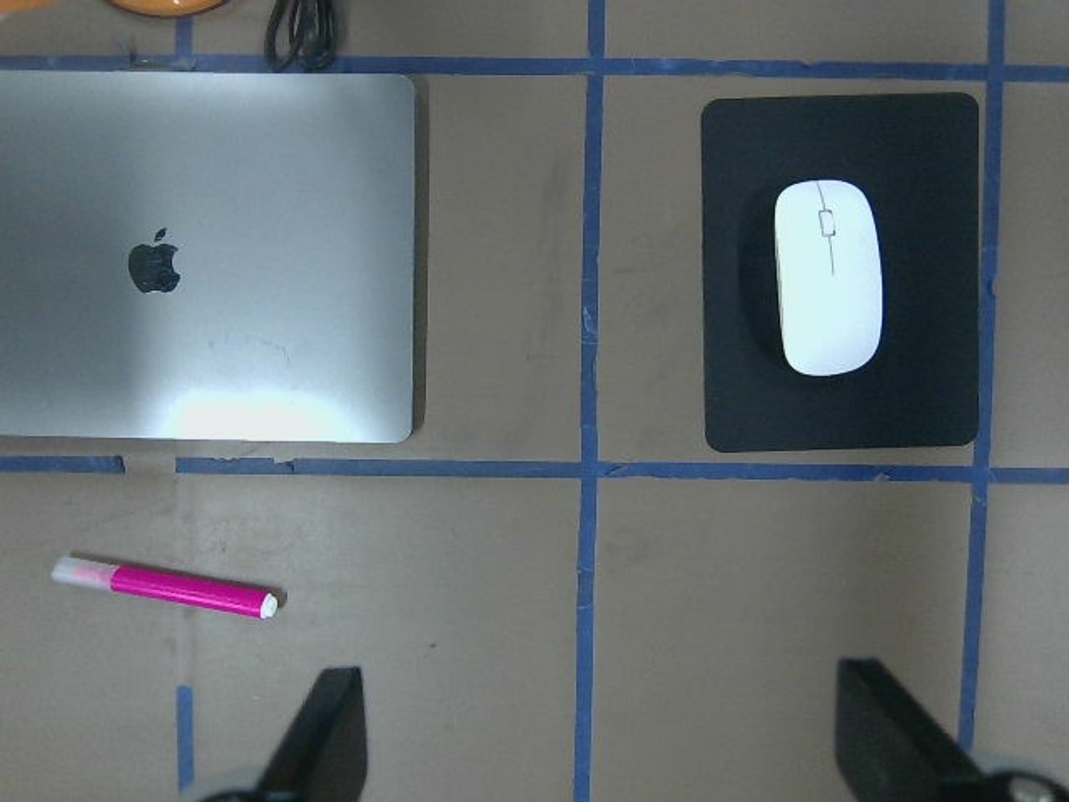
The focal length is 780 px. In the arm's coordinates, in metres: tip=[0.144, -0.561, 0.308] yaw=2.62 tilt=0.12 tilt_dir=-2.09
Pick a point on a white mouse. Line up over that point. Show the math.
White mouse: pixel (829, 279)
Where the gripper would land: (560, 499)
Offset right in the image ≈ 0.154 m
Offset up in the image ≈ 0.125 m
Image right, in the arm's axes = (cos(yaw), sin(yaw)) = (cos(2.62), sin(2.62)) = (-0.867, 0.498)
Image up, in the arm's axes = (-sin(yaw), cos(yaw)) = (-0.498, -0.867)
Move = offset right × image right + offset up × image up = 0.154 × (-0.867, 0.498) + 0.125 × (-0.498, -0.867) = (-0.196, -0.032) m
New position = tip + move = (0.144, -0.561) + (-0.196, -0.032) = (-0.052, -0.593) m
Length of the move = √((-0.196)² + (-0.032)²) = 0.199 m
Lined up already (within 0.02 m)? 0.199 ≥ 0.02, so no
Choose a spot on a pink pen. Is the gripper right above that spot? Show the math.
Pink pen: pixel (254, 602)
Where the gripper would land: (560, 499)
Offset right in the image ≈ -0.186 m
Offset up in the image ≈ -0.058 m
Image right, in the arm's axes = (cos(yaw), sin(yaw)) = (cos(2.62), sin(2.62)) = (-0.867, 0.498)
Image up, in the arm's axes = (-sin(yaw), cos(yaw)) = (-0.498, -0.867)
Move = offset right × image right + offset up × image up = -0.186 × (-0.867, 0.498) + (-0.058) × (-0.498, -0.867) = (0.190, -0.042) m
New position = tip + move = (0.144, -0.561) + (0.190, -0.042) = (0.334, -0.603) m
Length of the move = √(0.190² + (-0.042)²) = 0.195 m
Lined up (within 0.02 m)? 0.195 ≥ 0.02, so no
